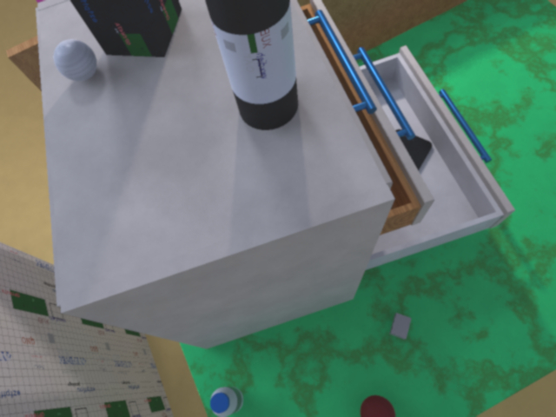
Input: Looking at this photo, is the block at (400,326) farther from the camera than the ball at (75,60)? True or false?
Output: True.
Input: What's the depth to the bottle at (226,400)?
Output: The bottle at (226,400) sits about 61.7 cm away.
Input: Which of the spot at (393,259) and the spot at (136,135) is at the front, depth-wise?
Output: The spot at (136,135) is in front.
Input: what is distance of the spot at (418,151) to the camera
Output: 73.8 cm or so.
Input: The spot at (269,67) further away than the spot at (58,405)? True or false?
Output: False.
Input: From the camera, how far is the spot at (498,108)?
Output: 89.1 cm or so.
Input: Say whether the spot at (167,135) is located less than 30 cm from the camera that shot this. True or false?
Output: False.
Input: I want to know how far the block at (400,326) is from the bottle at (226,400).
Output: Straight line: 33.3 cm.
